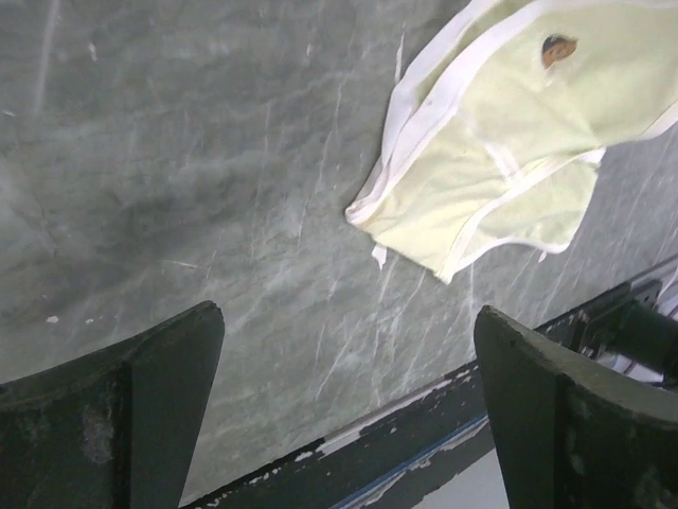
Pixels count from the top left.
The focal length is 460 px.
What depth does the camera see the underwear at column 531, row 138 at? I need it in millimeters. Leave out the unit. 249
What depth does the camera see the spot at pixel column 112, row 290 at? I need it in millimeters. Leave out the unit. 170
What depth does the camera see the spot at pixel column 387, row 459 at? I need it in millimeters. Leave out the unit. 321
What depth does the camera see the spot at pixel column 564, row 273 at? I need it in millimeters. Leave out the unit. 389
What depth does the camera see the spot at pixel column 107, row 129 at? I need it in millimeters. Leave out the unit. 151
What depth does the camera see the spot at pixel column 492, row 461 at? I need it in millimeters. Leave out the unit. 429
